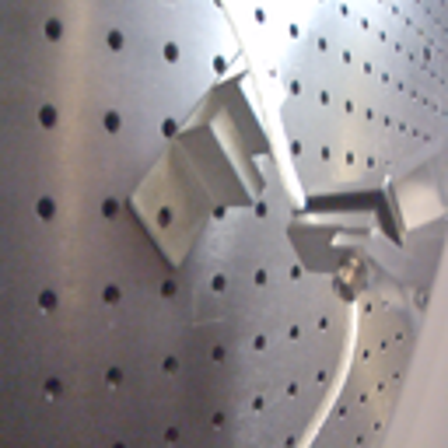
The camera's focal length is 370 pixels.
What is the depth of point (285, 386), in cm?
19.4
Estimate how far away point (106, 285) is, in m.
0.136
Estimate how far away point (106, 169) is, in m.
0.135
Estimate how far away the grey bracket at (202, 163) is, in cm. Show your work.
True size ≈ 3.8 cm
Opposite edges: (172, 138), (251, 202)
Size in the image = sqrt((251 - 172)^2 + (202 - 138)^2) = 102 px
Distance = focal length * true size / size in the image = 370 * 3.8 / 102 = 13.8 cm
